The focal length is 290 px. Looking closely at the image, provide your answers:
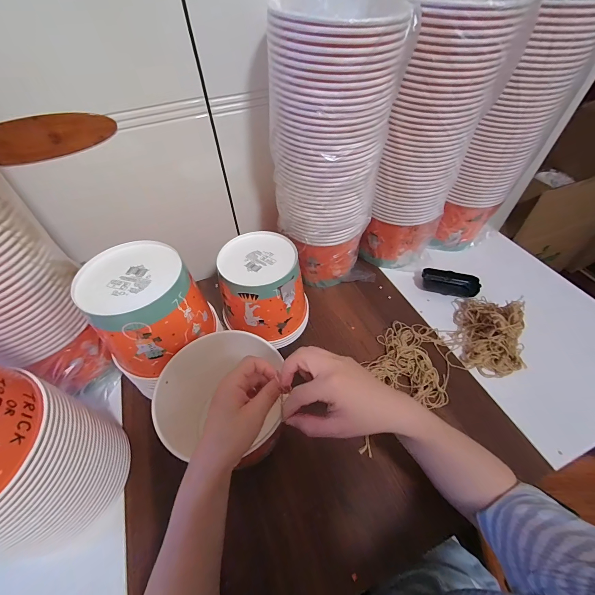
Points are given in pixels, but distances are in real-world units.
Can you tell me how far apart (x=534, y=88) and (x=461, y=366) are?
44.5 centimetres

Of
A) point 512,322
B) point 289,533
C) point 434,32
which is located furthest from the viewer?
point 512,322

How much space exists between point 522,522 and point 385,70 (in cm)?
49.3

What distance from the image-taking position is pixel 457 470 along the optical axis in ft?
1.007

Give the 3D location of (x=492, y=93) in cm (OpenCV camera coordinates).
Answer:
(28.2, -29.4, 41.8)

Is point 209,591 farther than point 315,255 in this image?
No

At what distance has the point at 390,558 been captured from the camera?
0.369 metres

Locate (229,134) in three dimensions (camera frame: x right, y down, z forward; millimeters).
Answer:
(-115, -276, 489)

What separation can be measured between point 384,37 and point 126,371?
0.525 m

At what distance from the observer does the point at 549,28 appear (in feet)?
1.247

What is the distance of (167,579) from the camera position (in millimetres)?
253

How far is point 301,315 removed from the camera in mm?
530

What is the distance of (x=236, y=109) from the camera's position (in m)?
0.467

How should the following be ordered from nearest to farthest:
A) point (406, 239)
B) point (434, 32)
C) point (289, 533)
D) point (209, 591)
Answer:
point (209, 591)
point (434, 32)
point (289, 533)
point (406, 239)

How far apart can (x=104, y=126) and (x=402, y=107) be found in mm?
423

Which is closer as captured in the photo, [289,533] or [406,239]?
[289,533]

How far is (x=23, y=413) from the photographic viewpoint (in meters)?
0.271

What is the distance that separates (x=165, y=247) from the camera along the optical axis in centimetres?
40.2

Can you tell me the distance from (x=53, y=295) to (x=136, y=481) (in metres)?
0.280

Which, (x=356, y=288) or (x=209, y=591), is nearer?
(x=209, y=591)

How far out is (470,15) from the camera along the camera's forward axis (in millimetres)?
326

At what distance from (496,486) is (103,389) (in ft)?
1.857

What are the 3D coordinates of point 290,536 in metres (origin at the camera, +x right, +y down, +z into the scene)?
(-0.010, 0.309, 0.375)
